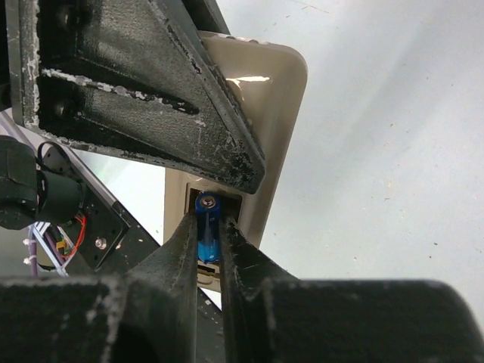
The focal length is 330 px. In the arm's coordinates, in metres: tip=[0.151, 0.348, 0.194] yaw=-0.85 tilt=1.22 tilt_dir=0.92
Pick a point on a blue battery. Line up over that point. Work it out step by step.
Blue battery: at (206, 203)
Where the gripper would land: (303, 248)
Gap right in the picture ≈ 0.007 m (as if seen from straight overhead; perspective puts the point's pixel left of the landing spot)
Gap up in the picture ≈ 0.003 m
Picture right, in the arm's axes = (cos(yaw), sin(yaw)) = (cos(-0.85), sin(-0.85)) = (0.660, -0.751)
Picture up, in the arm's axes = (-sin(yaw), cos(yaw)) = (0.751, 0.660)
Move = gap right × picture right + gap up × picture up = 0.007 × (0.660, -0.751) + 0.003 × (0.751, 0.660) = (0.007, -0.003) m
Goal = tip + move = (0.151, 0.348) + (0.007, -0.003) = (0.158, 0.345) m
Length of the move = √(0.007² + (-0.003)²) = 0.008 m
Lined up before moving (within 0.02 m)? 0.008 < 0.02, so yes
